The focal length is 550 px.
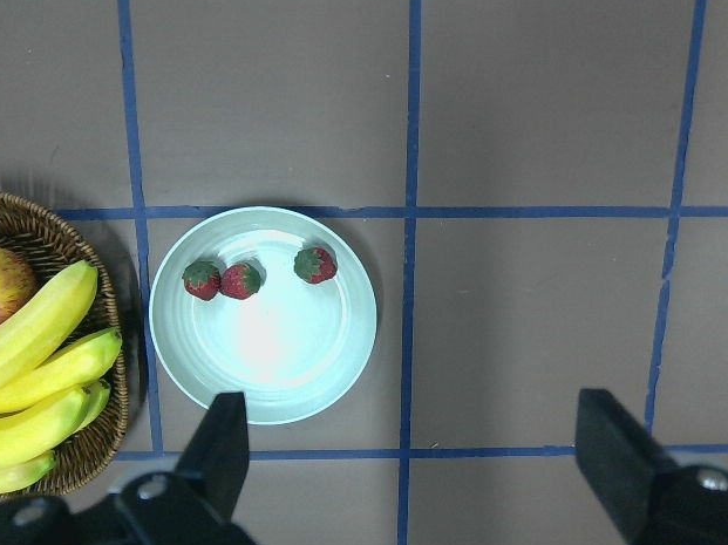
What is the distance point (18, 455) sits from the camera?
1.450ft

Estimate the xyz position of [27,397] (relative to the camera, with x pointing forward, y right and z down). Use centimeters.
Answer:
(44.7, -27.3, 10.2)

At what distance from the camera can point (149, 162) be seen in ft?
1.554

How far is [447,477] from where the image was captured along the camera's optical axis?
54.5cm

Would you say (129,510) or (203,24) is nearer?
(129,510)

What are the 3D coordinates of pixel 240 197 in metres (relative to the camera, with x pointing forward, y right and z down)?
(0.482, -0.108, -0.066)

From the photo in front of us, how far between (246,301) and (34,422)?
0.191m

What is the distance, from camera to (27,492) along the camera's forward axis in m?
0.505

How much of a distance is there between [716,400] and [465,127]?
365 mm

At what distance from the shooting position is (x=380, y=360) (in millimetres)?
517

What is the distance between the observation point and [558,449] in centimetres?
54.1

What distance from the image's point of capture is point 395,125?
1.540ft

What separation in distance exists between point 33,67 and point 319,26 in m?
0.240

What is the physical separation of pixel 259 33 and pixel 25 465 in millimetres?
412

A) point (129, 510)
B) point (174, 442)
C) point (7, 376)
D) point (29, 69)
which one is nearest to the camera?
point (129, 510)

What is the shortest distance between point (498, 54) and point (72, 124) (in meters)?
0.365

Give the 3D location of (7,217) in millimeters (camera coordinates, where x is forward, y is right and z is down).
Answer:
(462, -299, -46)

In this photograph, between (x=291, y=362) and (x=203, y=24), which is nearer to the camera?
(x=203, y=24)

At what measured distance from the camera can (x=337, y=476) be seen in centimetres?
54.3

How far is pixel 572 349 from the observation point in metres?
0.516

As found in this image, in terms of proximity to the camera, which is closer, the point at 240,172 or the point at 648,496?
the point at 648,496

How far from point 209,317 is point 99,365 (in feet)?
0.316

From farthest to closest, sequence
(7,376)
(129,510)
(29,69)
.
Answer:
(29,69) > (7,376) > (129,510)
